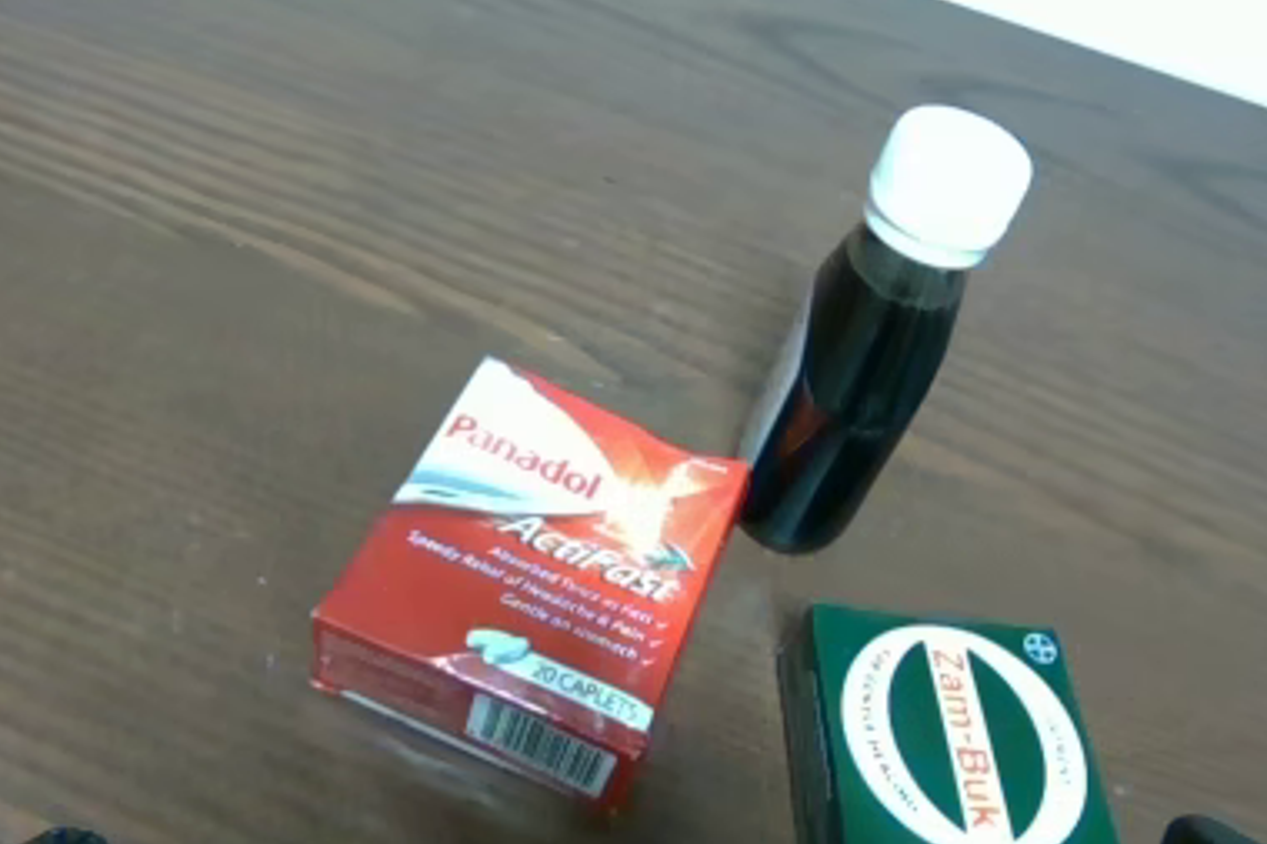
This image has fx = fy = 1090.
Q1. To centre the dark bottle at [861, 351] in a zoomed-in view, which direction should the view window pan, right or left?
A1. Right.

Q2. Would turning the camera right reduce the error in centring the white cap at [951, 168]?
A2. Yes.

Q3. Suppose the right arm holds the white cap at [951, 168] and the left arm holds the red box at [508, 612], each across its width. Which arm has its fingers closer together, left arm or right arm?
A3. Right arm.

Q4. After the wrist spins the camera 360 degrees about its viewing axis, where does the white cap at [951, 168] appear, right or left?
A4. Right.

Q5. If objects in the photo were listed from top to bottom, which of the white cap at [951, 168] or the dark bottle at [861, 351] would come later?
A5. The dark bottle.

